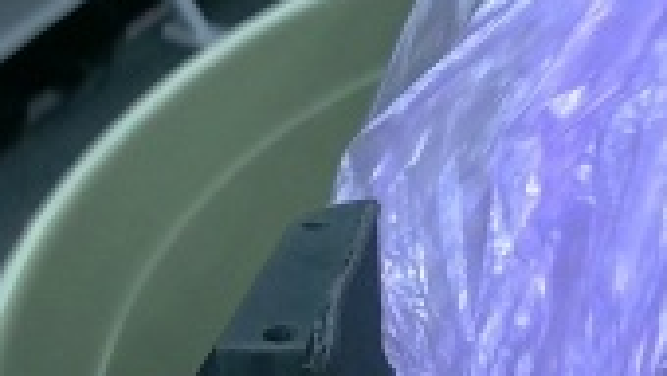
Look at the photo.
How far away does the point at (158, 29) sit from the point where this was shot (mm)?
2319 mm
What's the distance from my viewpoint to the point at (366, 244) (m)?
0.10 m
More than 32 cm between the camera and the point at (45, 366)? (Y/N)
N
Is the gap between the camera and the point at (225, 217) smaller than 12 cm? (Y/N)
N
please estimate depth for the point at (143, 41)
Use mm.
2304 mm
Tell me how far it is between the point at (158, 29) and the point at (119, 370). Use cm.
217 cm
